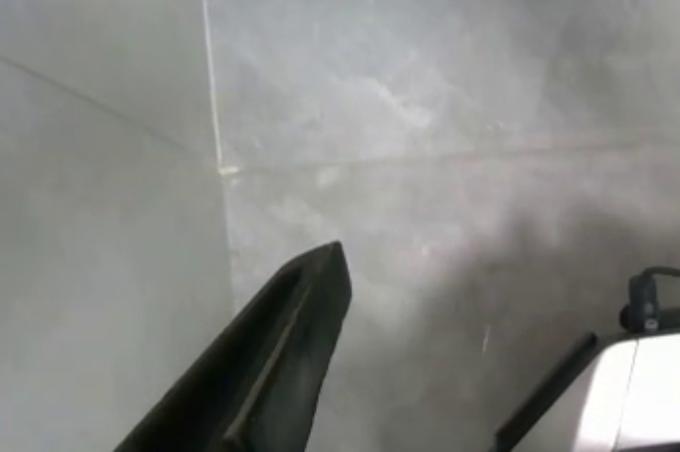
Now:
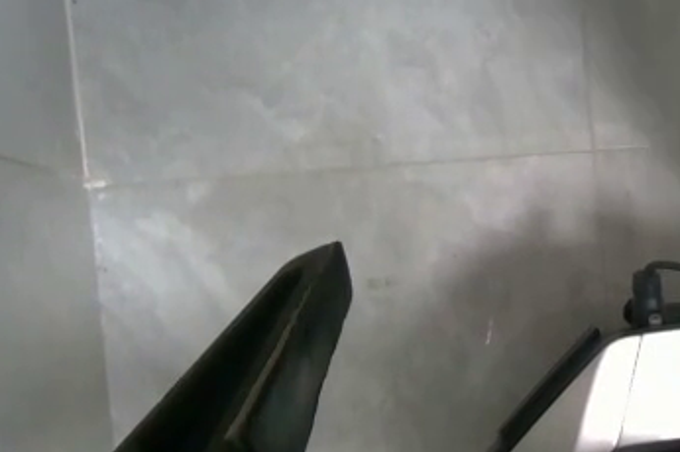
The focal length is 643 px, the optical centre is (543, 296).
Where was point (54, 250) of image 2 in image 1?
[197, 234]
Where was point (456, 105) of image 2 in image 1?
[576, 93]
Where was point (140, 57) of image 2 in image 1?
[273, 47]
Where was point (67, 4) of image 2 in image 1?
out of view
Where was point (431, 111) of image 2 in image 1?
[551, 99]
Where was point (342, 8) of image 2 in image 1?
out of view
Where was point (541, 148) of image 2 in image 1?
[655, 136]
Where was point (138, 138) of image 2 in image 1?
[267, 126]
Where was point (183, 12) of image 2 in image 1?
[317, 3]
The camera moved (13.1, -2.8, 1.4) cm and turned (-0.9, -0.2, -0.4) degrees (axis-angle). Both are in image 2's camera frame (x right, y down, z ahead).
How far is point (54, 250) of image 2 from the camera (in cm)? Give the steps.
In image 1: (197, 234)
Lens distortion: too large to triangulate
Depth ≈ 59.6 cm
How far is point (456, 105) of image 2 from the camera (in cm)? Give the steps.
In image 1: (576, 93)
Lens distortion: small
With the camera's turn undone = (576, 93) rotated by (0.9, 0.2, 0.4) degrees = (580, 82)
Disparity in x = 580 - 456 = 124 px
Pixels from centre = 580 - 543 = 37 px
Depth = (focal length · move right - pixels from centre · move ahead) / disparity = (643 · 13.1 - 37 · 1.4) / 124 = (8423.3 - 51.8) / 124 = 8371.5 / 124 = 67.5 cm
